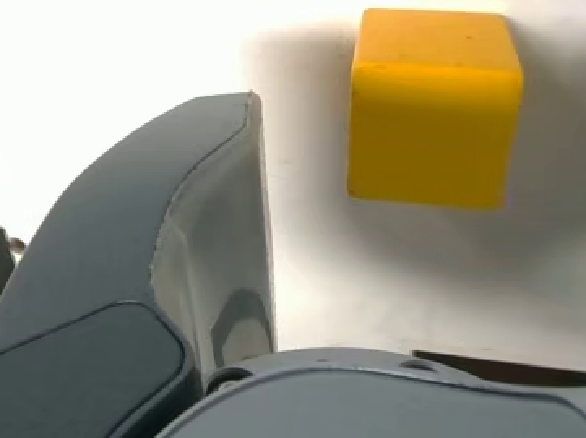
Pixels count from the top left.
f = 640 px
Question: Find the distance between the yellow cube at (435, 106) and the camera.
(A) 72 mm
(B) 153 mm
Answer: (B)

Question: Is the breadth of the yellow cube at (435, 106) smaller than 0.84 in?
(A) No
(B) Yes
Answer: (A)

